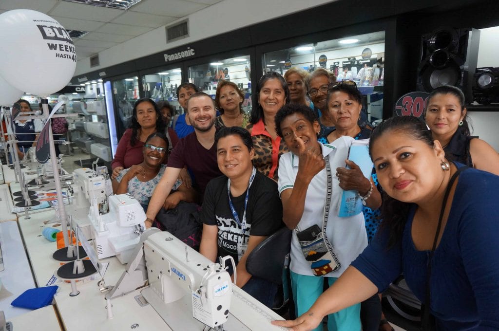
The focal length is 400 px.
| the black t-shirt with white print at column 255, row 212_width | 44 centimetres. |
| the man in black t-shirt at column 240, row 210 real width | 41 centimetres. |
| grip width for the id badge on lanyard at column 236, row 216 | 7 centimetres. |
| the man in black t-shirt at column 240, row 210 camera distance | 204 centimetres. |
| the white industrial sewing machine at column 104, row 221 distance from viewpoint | 202 centimetres. |
